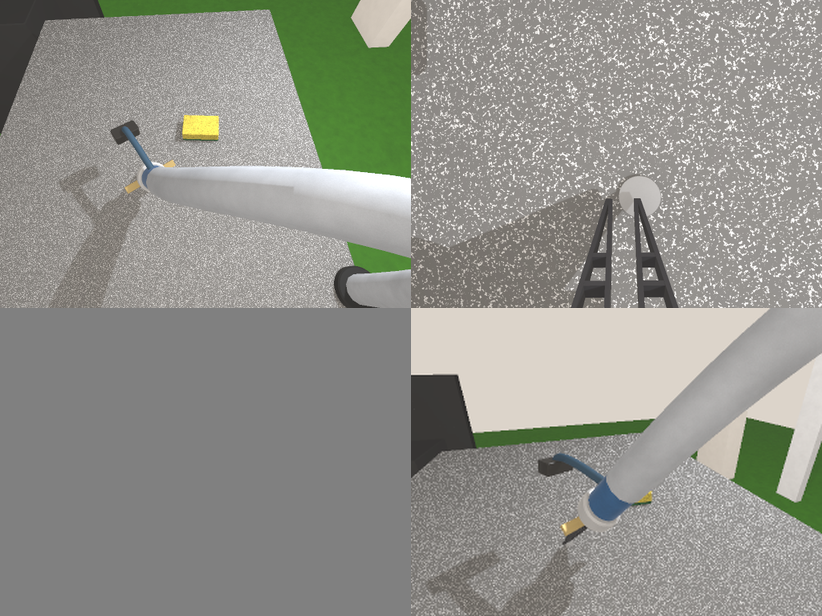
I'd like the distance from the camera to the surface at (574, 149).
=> The camera sees the surface at (574, 149) at a depth of 0.143 m.
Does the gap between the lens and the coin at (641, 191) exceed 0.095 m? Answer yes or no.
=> yes
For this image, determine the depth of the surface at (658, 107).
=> The camera is separated from the surface at (658, 107) by 0.139 m.
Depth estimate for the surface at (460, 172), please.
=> The surface at (460, 172) lies at roughly 0.150 m from the camera.
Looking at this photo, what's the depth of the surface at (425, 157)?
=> The surface at (425, 157) has a depth from the camera of 0.152 m.
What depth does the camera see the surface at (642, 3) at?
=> The camera sees the surface at (642, 3) at a depth of 0.138 m.
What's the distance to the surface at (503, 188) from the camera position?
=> From where the picture was taken, the surface at (503, 188) is about 0.148 m away.
